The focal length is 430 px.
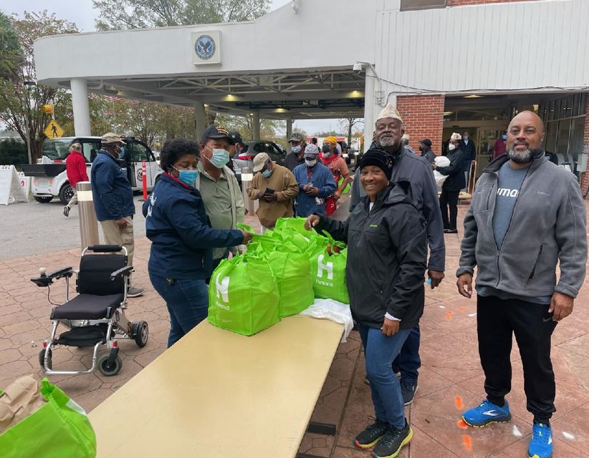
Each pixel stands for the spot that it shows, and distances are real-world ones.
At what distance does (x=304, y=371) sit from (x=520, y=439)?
5.01 feet

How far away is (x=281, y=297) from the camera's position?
9.00 ft

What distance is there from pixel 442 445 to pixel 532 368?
71 cm

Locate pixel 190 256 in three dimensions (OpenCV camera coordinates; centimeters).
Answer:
(-70, 19, 288)

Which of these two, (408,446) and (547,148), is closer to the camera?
(408,446)

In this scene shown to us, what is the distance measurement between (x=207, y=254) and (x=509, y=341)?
6.79ft

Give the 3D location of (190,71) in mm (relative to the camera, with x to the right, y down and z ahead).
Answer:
(-3160, -4767, 12961)

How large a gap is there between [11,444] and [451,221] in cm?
826

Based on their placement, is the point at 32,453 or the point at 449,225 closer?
the point at 32,453

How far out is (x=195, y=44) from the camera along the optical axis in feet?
41.4

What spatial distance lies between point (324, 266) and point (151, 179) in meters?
13.0

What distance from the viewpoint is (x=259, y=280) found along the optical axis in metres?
2.52

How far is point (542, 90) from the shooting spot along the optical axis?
1081 centimetres

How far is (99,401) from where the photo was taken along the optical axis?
309 centimetres

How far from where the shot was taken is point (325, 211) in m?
5.93

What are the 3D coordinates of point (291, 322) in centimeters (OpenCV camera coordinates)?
(-2, 60, 273)

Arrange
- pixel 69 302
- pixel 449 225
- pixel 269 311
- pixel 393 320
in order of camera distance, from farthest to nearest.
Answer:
1. pixel 449 225
2. pixel 69 302
3. pixel 269 311
4. pixel 393 320

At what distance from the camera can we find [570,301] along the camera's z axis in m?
2.25

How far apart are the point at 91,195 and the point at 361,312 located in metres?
4.17

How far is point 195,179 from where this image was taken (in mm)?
3146

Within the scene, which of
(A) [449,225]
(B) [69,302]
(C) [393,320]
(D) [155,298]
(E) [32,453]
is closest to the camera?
(E) [32,453]

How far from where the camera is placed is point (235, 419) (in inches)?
71.8

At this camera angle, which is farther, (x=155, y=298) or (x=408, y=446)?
(x=155, y=298)
